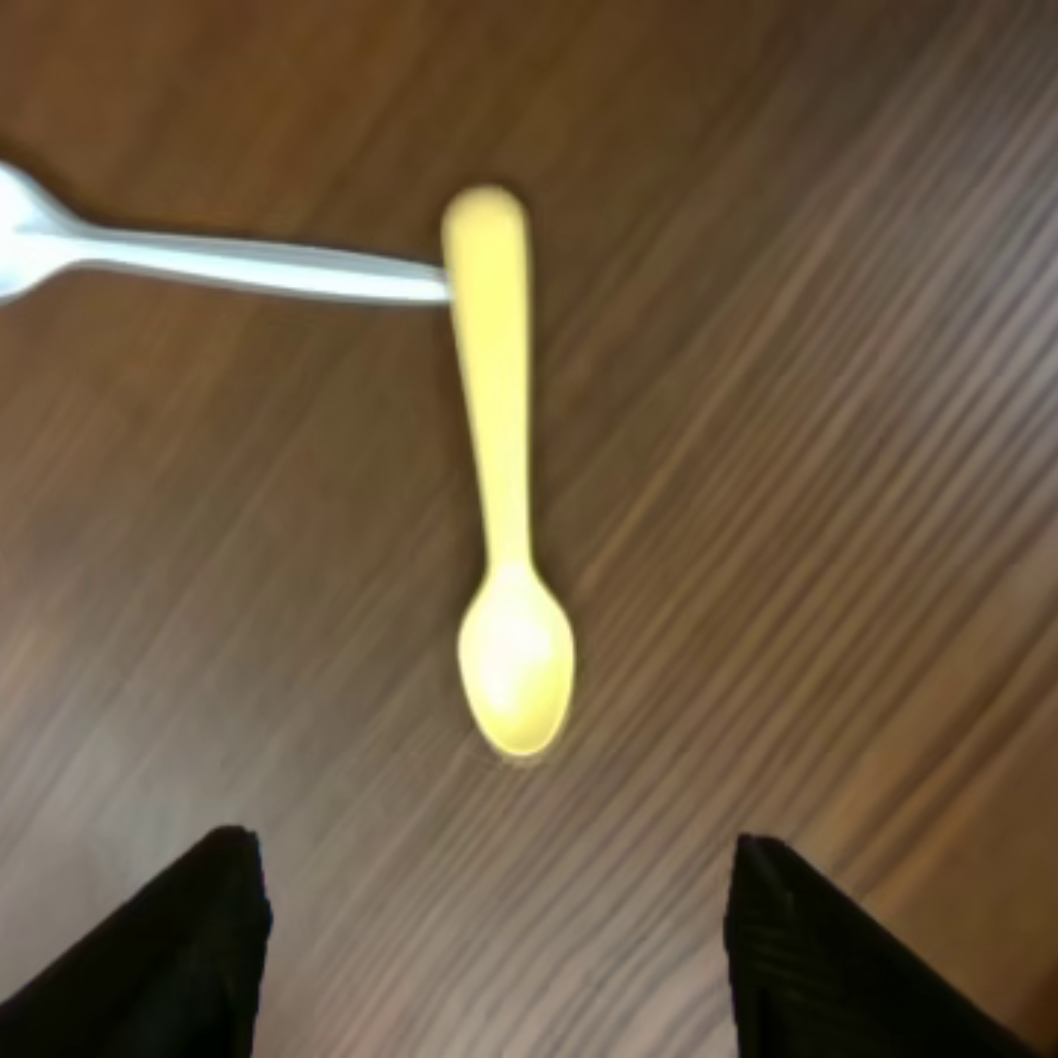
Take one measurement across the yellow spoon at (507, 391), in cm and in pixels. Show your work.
Real size ≈ 16.1 cm
Opposite edges: (500, 188), (520, 755)
Apparent size = √((520 - 500)² + (755 - 188)²) = 567 px
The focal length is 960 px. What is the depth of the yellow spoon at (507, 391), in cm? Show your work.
Distance from the camera = focal length × real size / apparent size = 960 × 16.1 / 567 = 27.3 cm
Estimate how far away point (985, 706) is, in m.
0.29
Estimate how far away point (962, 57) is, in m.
0.26
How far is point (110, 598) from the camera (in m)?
0.28
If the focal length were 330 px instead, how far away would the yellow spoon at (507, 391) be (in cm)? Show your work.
Distance from the camera = focal length × real size / apparent size = 330 × 16.1 / 567 = 9.4 cm
